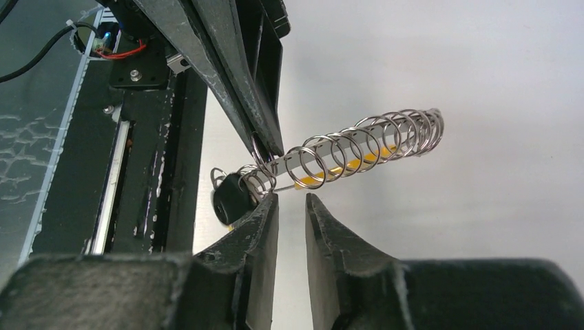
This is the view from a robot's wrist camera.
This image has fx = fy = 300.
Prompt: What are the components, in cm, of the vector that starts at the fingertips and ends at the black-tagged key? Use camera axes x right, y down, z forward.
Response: [-2.7, 0.1, -0.6]

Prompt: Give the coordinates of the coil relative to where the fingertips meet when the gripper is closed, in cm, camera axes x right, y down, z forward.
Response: [4.6, -3.0, -1.1]

